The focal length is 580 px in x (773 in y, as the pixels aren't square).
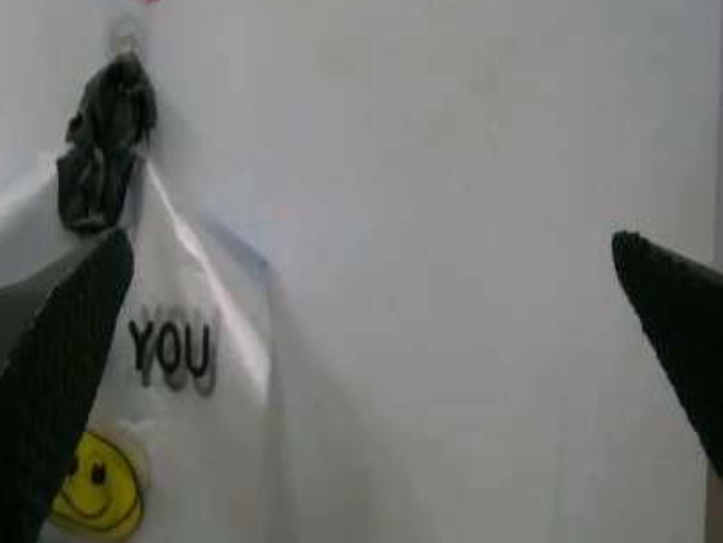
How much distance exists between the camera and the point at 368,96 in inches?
19.24

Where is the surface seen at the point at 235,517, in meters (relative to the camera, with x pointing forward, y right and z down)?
(0.413, -0.090, 0.132)

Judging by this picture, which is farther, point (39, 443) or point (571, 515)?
point (571, 515)

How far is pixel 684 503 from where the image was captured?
19.85 inches

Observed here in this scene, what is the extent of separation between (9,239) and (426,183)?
34.4 centimetres

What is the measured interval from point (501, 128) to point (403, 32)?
0.10m

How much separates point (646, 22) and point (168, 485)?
1.580ft

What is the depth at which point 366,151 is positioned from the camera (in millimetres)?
489

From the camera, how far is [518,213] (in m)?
0.49

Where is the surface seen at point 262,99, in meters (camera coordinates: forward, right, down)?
(0.485, -0.085, -0.111)

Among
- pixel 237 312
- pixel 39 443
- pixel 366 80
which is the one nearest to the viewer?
pixel 39 443

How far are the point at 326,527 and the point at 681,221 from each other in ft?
1.16

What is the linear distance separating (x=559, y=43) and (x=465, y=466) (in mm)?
278

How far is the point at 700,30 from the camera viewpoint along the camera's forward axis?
50.1 centimetres

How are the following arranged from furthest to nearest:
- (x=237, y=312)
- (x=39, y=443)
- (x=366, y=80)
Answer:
(x=366, y=80)
(x=237, y=312)
(x=39, y=443)

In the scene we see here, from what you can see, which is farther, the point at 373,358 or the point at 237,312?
the point at 373,358

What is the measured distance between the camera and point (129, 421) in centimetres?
44.1

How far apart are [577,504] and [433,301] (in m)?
0.17

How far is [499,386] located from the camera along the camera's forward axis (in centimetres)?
49.6

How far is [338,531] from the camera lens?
0.49 meters

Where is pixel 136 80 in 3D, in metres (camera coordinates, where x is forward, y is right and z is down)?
(0.463, -0.188, -0.120)

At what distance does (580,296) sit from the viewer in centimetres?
49.8

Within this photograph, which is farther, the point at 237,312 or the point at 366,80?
the point at 366,80
